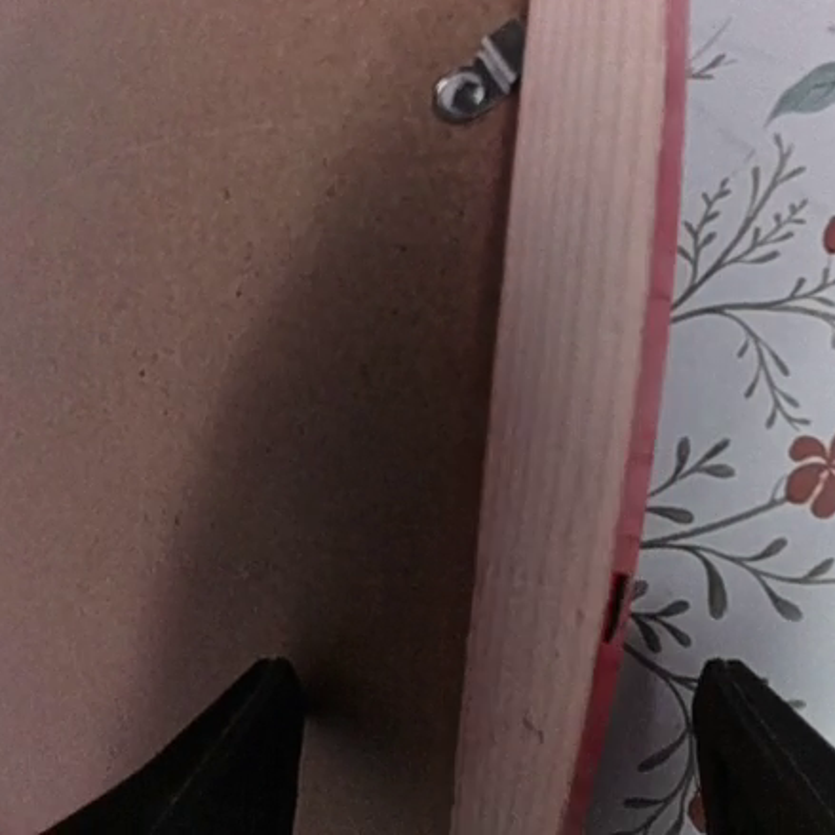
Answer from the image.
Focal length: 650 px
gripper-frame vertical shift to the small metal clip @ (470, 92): 3 in up
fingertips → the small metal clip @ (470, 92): 4 in
